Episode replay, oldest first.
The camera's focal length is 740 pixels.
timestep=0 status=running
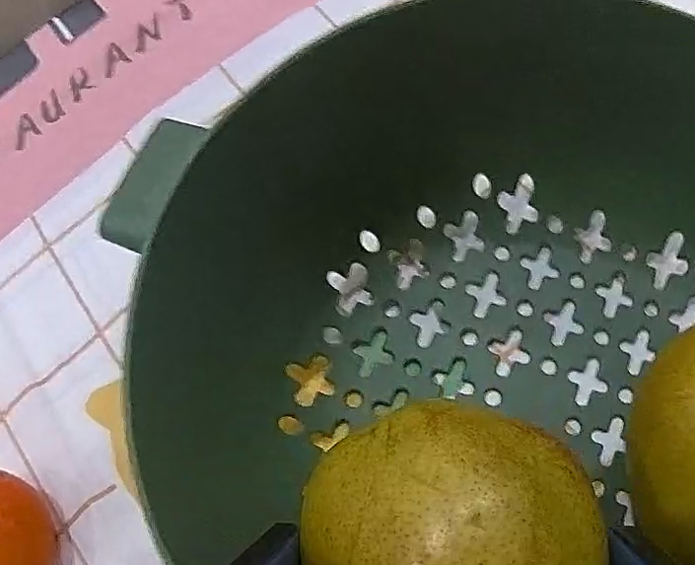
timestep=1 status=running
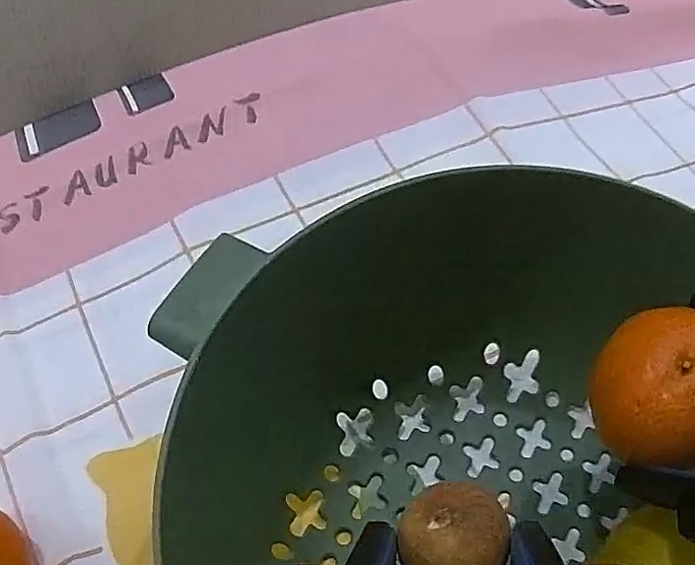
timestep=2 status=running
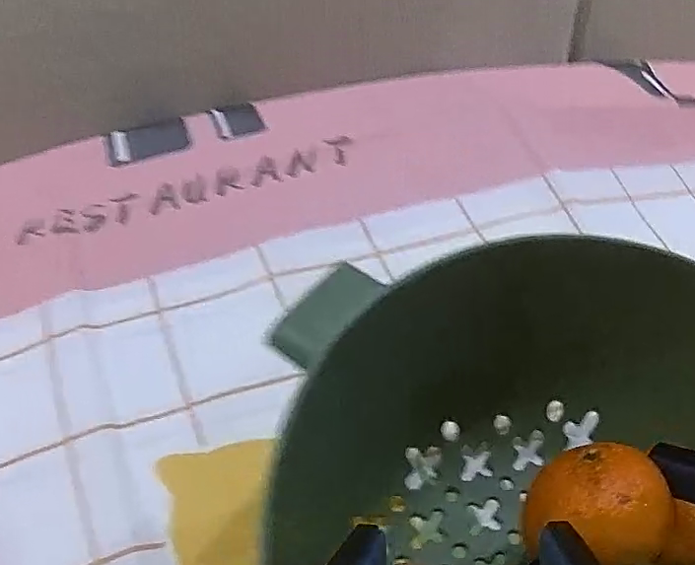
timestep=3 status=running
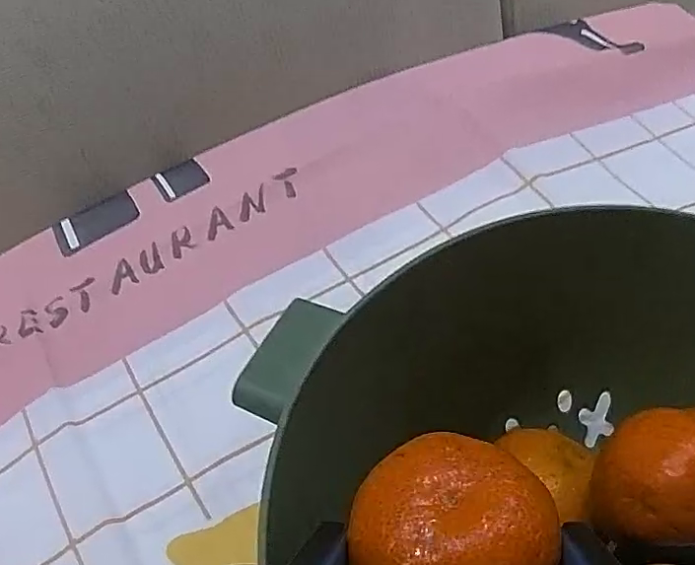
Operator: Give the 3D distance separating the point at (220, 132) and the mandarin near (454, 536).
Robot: Looks like 32.3 centimeters.
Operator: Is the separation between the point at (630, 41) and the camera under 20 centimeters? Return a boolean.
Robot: False
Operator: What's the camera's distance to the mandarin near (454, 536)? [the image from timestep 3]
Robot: The camera is 12.5 centimeters from the mandarin near (454, 536).
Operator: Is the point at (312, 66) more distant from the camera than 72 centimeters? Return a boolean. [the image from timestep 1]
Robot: False
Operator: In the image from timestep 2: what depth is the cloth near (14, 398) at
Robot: Roughly 26.6 centimeters from the viewpoint.
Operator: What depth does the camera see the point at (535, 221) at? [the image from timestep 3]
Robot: Around 20.3 centimeters.
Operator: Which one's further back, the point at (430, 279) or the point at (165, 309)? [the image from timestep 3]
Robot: The point at (165, 309) sits farther back.
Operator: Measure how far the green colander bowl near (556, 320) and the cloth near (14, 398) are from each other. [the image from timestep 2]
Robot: Close to 20.4 centimeters.
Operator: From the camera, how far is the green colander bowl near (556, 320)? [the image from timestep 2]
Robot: It's roughly 23.7 centimeters from the lens.
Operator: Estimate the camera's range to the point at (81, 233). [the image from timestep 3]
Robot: It's roughly 36.2 centimeters from the lens.
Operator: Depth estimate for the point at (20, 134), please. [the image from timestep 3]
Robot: About 35.6 centimeters.
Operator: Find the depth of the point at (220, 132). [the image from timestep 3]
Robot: Its depth is about 40.7 centimeters.
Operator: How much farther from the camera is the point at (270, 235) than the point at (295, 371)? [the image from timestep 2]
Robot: The point at (270, 235) is farther by 4.8 centimeters.
